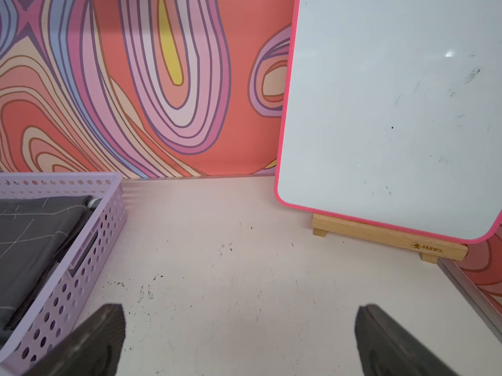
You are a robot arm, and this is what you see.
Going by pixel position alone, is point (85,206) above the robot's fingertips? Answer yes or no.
Yes.

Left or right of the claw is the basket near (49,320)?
Left.

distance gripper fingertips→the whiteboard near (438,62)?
313mm.

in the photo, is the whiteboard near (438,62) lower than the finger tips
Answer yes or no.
No.

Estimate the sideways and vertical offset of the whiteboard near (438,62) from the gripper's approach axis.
Right: 204mm, then up: 80mm.

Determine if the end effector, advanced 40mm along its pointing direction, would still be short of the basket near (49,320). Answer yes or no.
Yes.

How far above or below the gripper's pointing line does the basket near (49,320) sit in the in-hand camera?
Down: 127mm.

